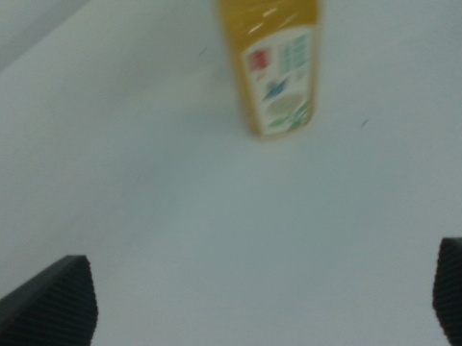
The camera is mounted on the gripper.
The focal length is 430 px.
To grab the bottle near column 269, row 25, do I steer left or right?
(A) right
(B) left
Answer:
A
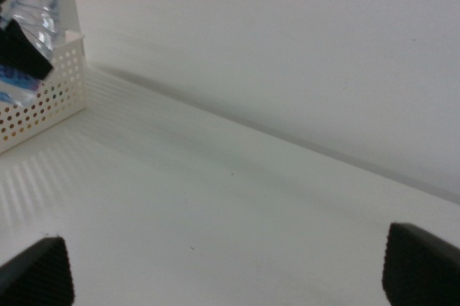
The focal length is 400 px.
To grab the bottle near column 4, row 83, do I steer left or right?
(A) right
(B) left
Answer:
B
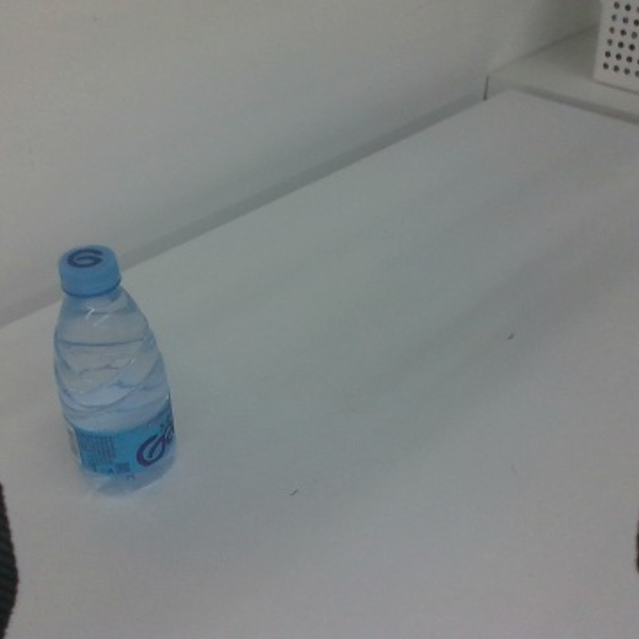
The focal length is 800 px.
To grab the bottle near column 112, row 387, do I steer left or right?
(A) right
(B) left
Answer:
B
